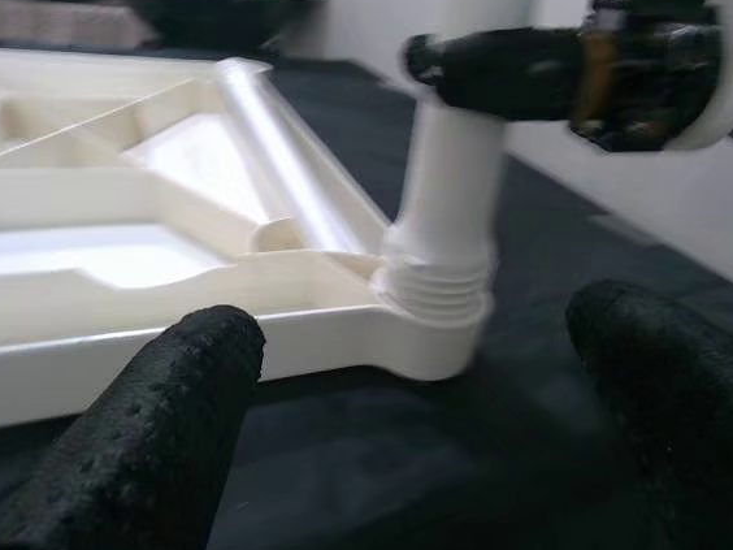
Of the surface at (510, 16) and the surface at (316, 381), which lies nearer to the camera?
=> The surface at (510, 16) is nearer.
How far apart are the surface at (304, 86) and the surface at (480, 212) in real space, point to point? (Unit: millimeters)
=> About 629 mm, straight-line.
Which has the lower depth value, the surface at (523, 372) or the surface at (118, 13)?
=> The surface at (523, 372) is closer to the camera.
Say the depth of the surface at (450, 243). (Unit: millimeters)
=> 243 mm.
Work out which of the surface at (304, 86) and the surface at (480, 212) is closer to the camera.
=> The surface at (480, 212).
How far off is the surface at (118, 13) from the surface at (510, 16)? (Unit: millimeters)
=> The distance is about 1071 mm.
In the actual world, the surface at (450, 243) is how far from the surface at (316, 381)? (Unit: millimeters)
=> They're about 94 mm apart.
